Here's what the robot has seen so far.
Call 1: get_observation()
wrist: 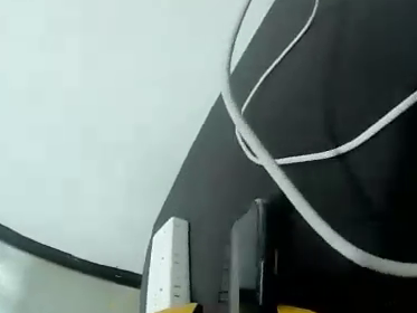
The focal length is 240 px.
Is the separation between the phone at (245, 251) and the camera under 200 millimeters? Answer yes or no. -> yes
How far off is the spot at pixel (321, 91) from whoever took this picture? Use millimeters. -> 142 millimeters, roughly.
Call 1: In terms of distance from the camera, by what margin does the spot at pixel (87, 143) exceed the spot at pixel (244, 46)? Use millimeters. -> It's 95 millimeters farther away.
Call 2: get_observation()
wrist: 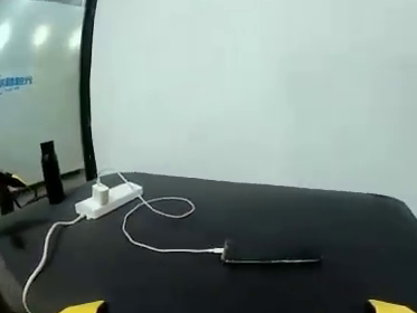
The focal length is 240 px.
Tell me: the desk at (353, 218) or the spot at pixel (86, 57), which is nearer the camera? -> Closer: the desk at (353, 218)
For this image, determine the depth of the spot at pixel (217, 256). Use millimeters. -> 364 millimeters from the camera.
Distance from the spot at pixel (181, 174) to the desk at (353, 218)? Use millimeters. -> Somewhere around 649 millimeters.
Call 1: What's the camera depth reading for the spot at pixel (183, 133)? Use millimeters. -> The camera is 509 millimeters from the spot at pixel (183, 133).
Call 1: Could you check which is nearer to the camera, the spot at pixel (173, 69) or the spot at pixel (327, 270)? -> It looks like the spot at pixel (327, 270) is nearer.
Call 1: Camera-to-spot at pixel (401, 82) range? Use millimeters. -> Its depth is about 79 millimeters.
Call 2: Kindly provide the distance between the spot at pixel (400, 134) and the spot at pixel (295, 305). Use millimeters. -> Close to 611 millimeters.
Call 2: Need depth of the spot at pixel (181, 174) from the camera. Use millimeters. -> That's 925 millimeters.
